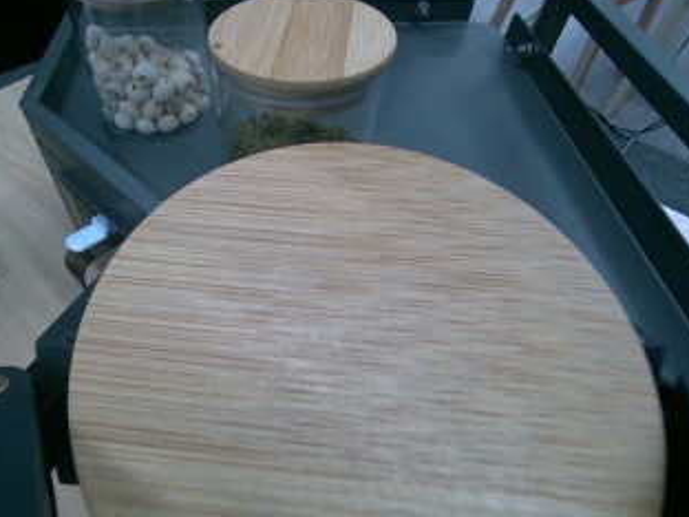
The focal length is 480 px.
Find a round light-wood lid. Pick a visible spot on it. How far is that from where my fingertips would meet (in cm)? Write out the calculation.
Where the fingertips would meet: at (320, 280), depth ≈ 11.2 cm
Round light-wood lid: at (367, 341), depth ≈ 6.6 cm
Forward = object depth - fingertip depth = 6.6 - 11.2 = -4.6 cm
Right of the fingertips ≈ 0.3 cm
Down from the fingertips ≈ 0.6 cm
Straight-line distance = √(forward² + right² + down²) = √((-4.6)² + 0.3² + 0.6²) = 4.6 cm
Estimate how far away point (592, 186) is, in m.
0.245
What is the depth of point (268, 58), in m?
0.162
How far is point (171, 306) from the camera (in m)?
0.070
